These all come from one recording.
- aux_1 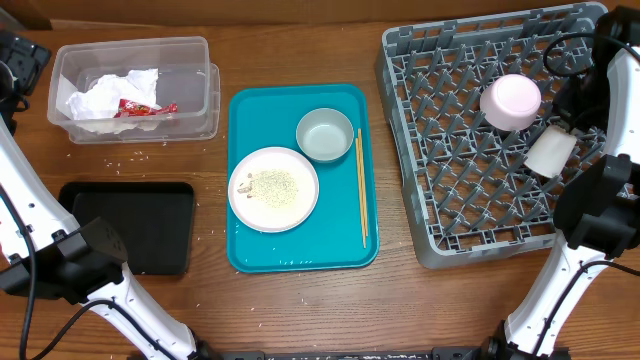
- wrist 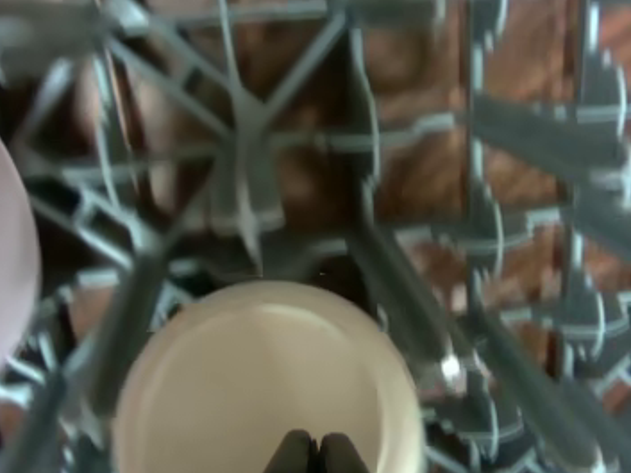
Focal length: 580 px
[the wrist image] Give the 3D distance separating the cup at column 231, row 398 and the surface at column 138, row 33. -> 0.113 metres
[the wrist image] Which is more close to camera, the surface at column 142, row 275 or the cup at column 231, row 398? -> the cup at column 231, row 398
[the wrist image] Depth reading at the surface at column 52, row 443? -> 0.173 metres
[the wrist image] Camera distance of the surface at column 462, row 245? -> 0.195 metres
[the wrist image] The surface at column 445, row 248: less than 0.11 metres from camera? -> no
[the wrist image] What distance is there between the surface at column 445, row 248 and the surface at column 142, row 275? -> 0.103 metres
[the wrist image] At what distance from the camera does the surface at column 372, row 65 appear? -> 0.183 metres
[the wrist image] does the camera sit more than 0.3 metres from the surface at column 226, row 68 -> no
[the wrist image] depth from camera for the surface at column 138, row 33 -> 0.167 metres
